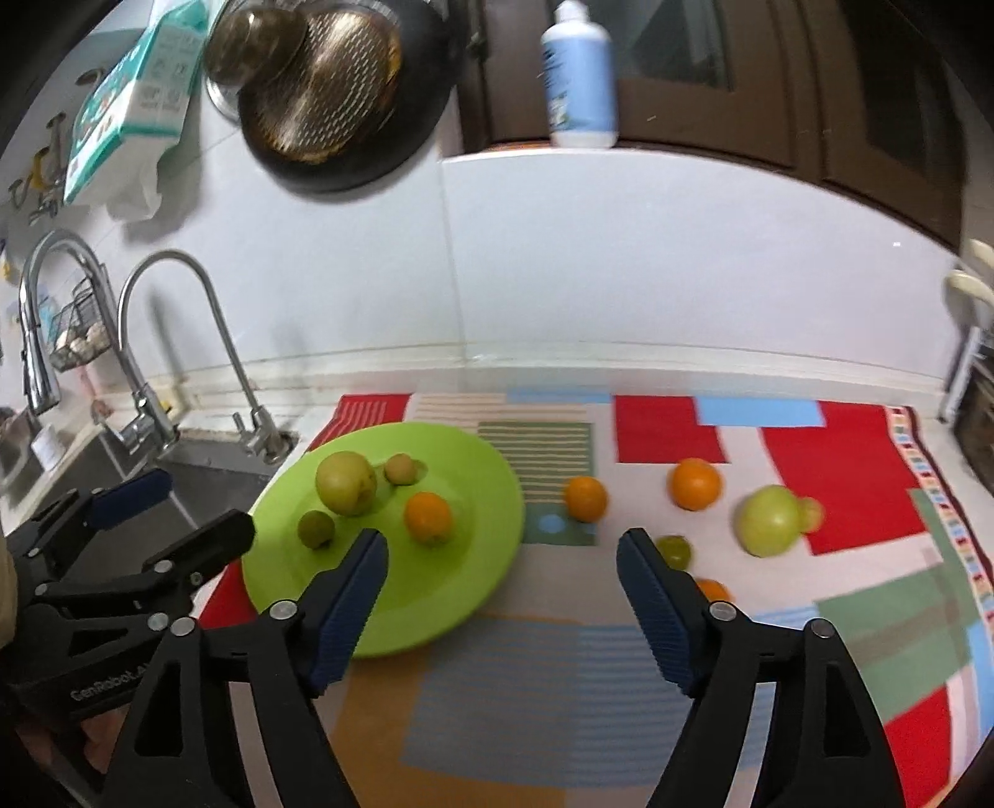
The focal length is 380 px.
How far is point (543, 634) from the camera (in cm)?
20.0
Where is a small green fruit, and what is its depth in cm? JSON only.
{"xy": [674, 550], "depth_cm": 21.1}
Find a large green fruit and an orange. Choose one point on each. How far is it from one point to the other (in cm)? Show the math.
Large green fruit: at (771, 519), depth ≈ 19.9 cm
Orange: at (427, 518), depth ≈ 24.4 cm
Offset in the image plane ≈ 22.3 cm
Depth offset = 24.4 - 19.9 = 4.5 cm
Distance = sqrt(offset in the image plane^2 + depth offset^2) = sqrt(22.3^2 + 4.5^2) = 22.7 cm
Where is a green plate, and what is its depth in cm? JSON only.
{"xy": [460, 597], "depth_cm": 21.0}
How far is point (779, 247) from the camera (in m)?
0.264
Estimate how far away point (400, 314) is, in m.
0.374
